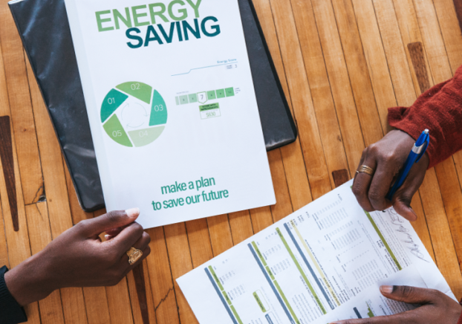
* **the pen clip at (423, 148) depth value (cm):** 54.5
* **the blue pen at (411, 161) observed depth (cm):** 55.1
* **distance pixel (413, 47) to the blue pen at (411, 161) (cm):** 19.0
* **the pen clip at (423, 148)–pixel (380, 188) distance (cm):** 6.9
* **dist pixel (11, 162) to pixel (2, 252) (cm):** 11.8
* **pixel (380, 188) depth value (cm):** 57.3
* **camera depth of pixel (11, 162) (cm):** 62.2
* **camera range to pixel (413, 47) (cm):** 65.0
